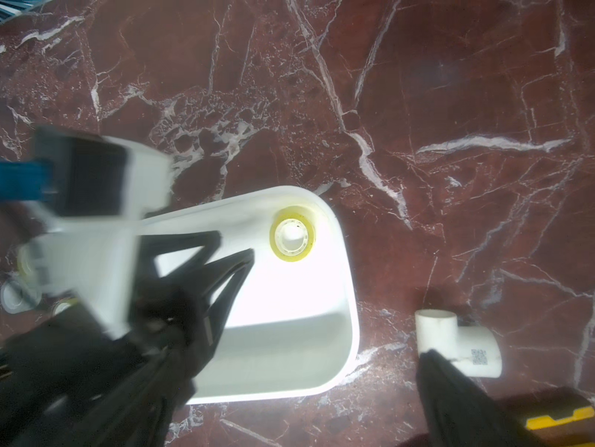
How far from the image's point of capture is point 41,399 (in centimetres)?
11.1

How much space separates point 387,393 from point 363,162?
224 millimetres

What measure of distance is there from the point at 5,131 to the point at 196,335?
0.48 metres

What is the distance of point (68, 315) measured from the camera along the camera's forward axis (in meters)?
0.14

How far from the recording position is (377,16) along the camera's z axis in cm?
26.9

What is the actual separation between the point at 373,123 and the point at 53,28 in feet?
1.58

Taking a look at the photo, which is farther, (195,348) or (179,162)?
(179,162)

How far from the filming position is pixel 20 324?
361mm

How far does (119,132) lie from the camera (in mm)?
334

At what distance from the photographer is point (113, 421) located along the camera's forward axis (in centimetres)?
6.4

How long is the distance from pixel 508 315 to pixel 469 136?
164 millimetres

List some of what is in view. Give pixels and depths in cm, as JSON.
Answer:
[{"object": "white T-shaped pipe fitting", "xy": [456, 345], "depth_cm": 21.6}]

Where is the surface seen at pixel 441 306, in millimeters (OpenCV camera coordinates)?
(142, 77, 250)

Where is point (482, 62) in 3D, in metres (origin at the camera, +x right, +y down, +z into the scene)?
(0.183, -0.149, 0.247)

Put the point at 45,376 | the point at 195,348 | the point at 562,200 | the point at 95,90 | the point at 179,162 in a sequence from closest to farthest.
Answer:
the point at 45,376 < the point at 195,348 < the point at 562,200 < the point at 179,162 < the point at 95,90

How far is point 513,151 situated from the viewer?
0.789 feet

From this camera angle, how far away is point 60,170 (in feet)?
0.32

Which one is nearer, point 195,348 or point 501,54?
point 195,348
